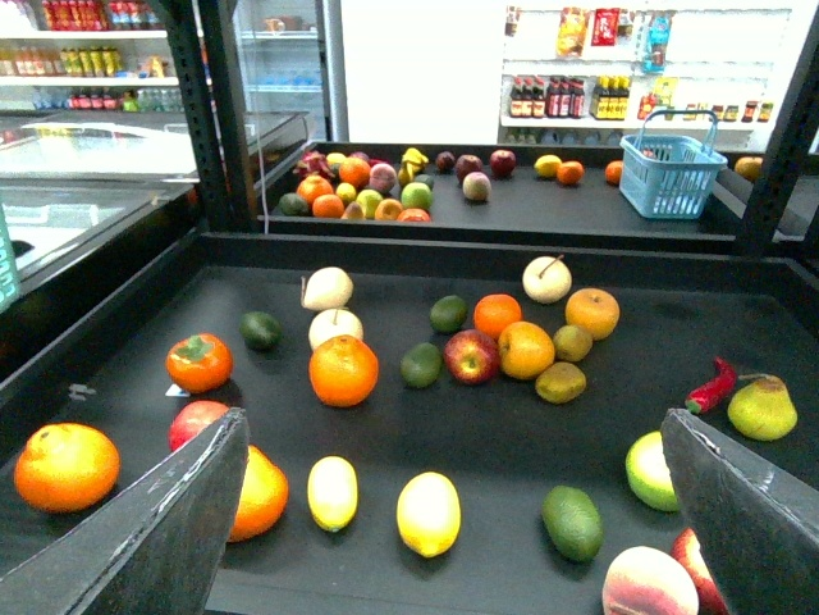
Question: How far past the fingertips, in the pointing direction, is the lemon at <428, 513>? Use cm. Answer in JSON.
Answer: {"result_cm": 26.7}

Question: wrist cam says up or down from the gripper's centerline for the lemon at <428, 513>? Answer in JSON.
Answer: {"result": "down"}

